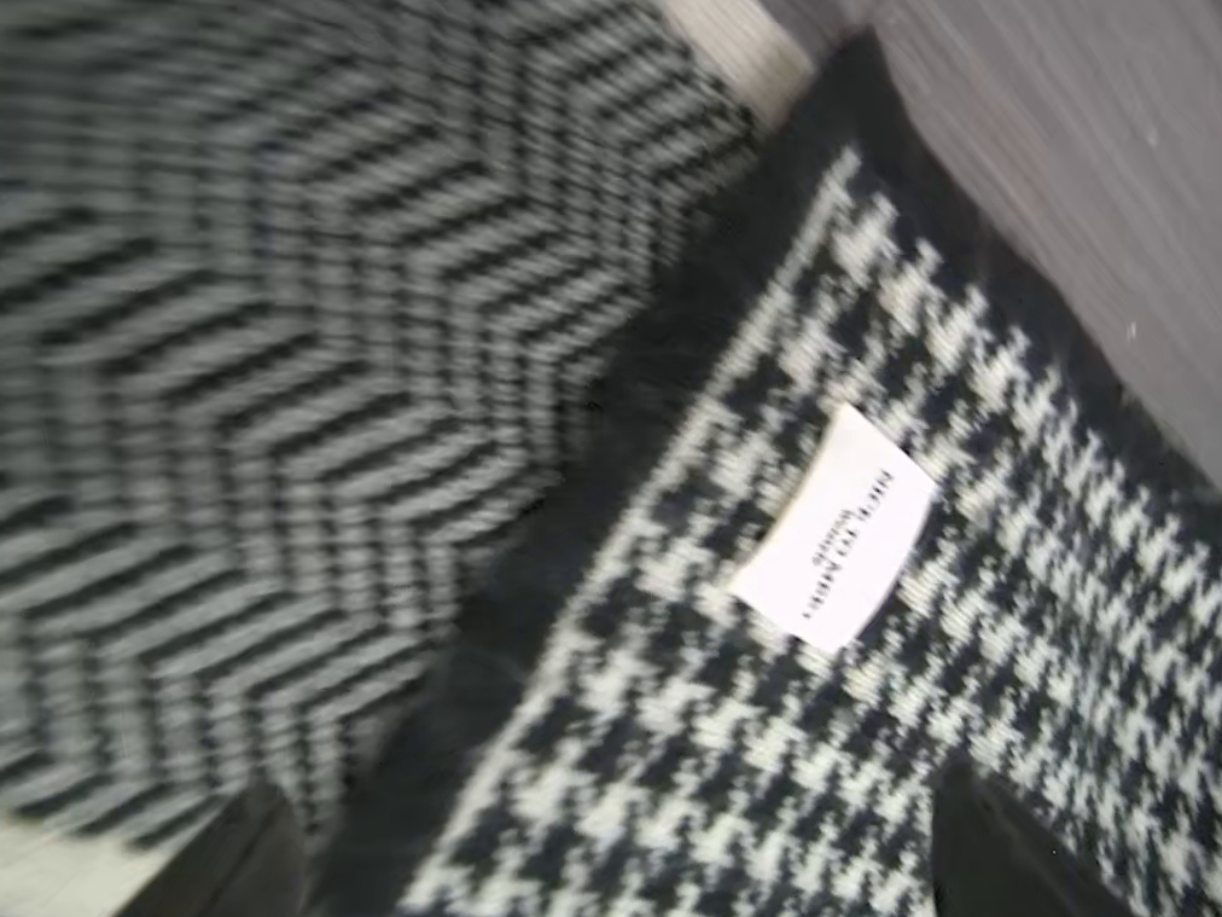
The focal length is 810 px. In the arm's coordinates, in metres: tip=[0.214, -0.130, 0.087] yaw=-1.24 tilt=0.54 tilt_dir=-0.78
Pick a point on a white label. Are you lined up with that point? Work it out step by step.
White label: at (837, 540)
Where the gripper would land: (418, 571)
Gap right in the picture ~ 0.096 m
Gap up in the picture ~ -0.009 m (as if seen from straight overhead; perspective puts the point's pixel above the landing spot)
Picture right, in the arm's axes = (cos(yaw), sin(yaw)) = (cos(-1.24), sin(-1.24)) = (0.325, -0.946)
Picture up, in the arm's axes = (-sin(yaw), cos(yaw)) = (0.946, 0.325)
Move = gap right * picture right + gap up * picture up = 0.096 * (0.325, -0.946) + (-0.009) * (0.946, 0.325) = (0.023, -0.094) m
Goal = tip + move = (0.214, -0.130) + (0.023, -0.094) = (0.237, -0.224) m
Distance to move = sqrt(0.023**2 + (-0.094)**2) = 0.097 m
Lined up (within 0.02 m)? 0.097 >= 0.02, so no
